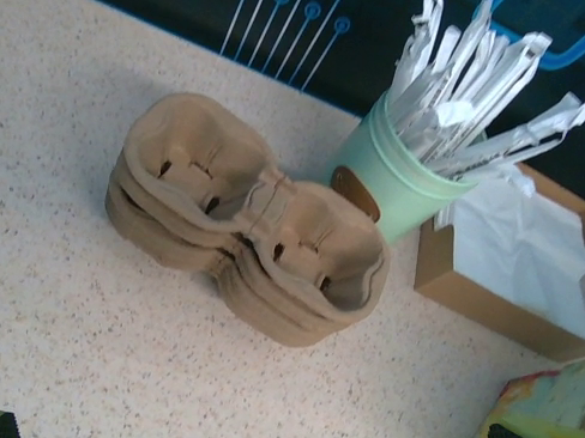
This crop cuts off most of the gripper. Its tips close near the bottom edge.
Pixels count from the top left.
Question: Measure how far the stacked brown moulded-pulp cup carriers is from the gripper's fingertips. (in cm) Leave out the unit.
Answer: 24.0

